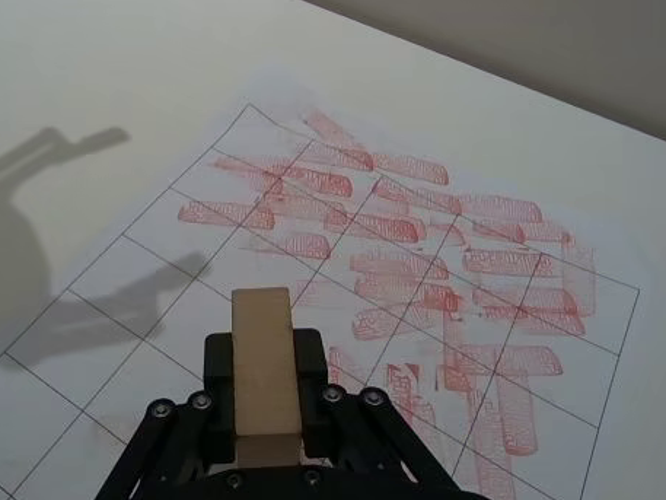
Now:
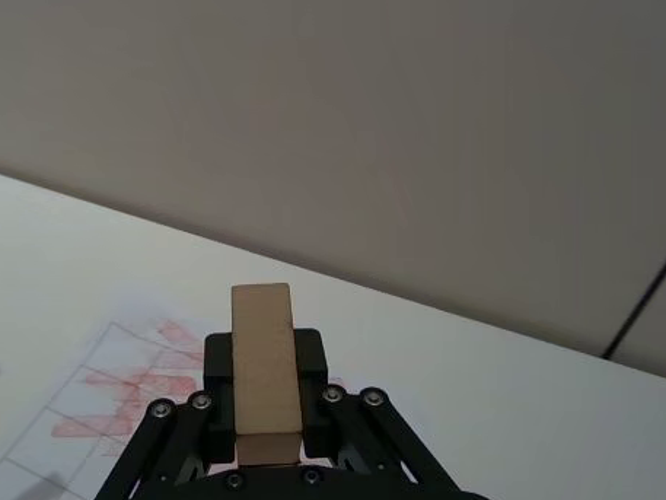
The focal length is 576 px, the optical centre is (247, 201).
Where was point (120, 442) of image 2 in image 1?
[260, 235]
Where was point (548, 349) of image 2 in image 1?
out of view
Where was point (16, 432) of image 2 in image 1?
[137, 208]
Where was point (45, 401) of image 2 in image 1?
[171, 179]
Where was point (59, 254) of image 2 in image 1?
[184, 24]
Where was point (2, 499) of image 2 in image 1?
[121, 276]
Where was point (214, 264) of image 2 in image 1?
[372, 56]
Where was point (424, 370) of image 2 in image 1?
[643, 208]
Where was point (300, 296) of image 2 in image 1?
[481, 104]
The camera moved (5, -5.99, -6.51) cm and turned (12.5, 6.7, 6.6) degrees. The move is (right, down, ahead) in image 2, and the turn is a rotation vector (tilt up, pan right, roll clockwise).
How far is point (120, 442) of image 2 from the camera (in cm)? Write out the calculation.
In image 1: (260, 235)
Lens distortion: small
With the camera's turn undone = (260, 235) rotated by (-12.5, -6.7, -6.6) degrees = (203, 367)
Parallax in x = 203 - 120 = 83 px
Pixels from centre = 203 - 247 = -44 px
Depth = (focal length * move right - pixels from centre * move ahead) / parallax = (576 * 5 - (-44) * (-6.51)) / 83 = (2880 - 286.44) / 83 = 2593.56 / 83 = 31.2 cm
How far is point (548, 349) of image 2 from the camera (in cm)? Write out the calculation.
In image 1: out of view, so can't triangulate
Depth ~ 36.8 cm
